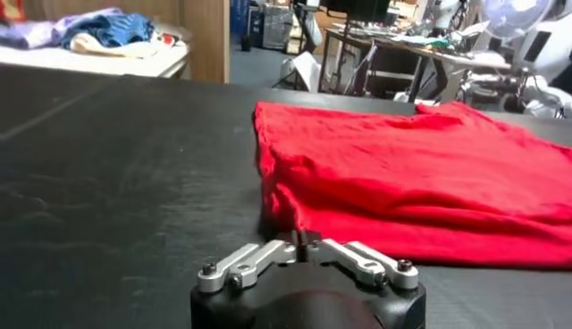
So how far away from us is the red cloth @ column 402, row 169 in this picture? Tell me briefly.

The red cloth @ column 402, row 169 sits about 34.9 cm away.

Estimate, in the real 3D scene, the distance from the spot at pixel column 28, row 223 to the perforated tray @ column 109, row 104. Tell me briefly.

I can't see the perforated tray here.

